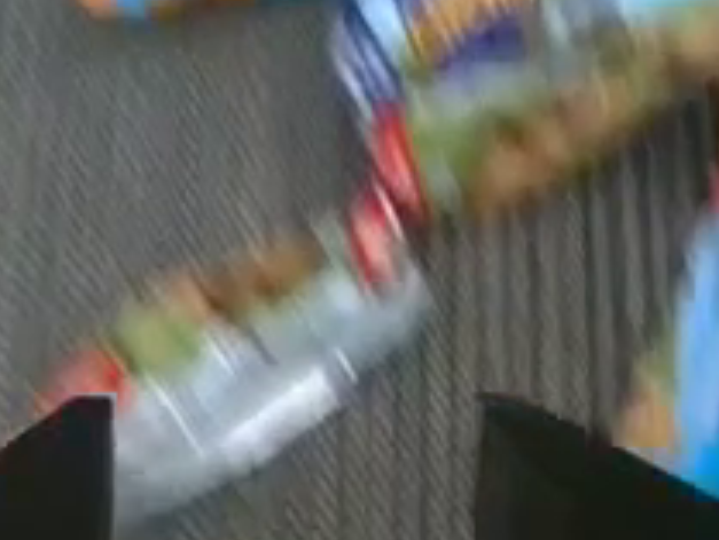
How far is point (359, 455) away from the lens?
11.68 inches

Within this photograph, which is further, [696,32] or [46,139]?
[46,139]

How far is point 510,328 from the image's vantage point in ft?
1.010

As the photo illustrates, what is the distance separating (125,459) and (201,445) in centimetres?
2.0

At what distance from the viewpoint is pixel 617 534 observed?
7.9cm

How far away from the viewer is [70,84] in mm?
321

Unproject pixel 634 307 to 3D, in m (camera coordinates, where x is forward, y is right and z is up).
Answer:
(0.311, 0.070, -0.010)

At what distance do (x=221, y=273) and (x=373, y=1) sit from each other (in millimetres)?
82

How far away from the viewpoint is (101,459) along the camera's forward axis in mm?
91

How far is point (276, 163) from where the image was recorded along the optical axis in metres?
0.317

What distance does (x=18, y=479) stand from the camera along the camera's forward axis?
81 millimetres

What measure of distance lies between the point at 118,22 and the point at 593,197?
0.474ft

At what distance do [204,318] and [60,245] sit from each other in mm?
50

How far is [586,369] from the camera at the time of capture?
306mm

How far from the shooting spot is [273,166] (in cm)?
31.7

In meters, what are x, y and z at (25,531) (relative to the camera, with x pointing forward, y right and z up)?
(0.072, -0.022, -0.018)

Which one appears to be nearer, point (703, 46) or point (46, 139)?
point (703, 46)

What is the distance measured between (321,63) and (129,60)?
5.7cm

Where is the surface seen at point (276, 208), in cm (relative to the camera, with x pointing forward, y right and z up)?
(31.4, -2.4, 1.7)

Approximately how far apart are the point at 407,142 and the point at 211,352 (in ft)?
0.244

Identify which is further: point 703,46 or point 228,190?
point 228,190
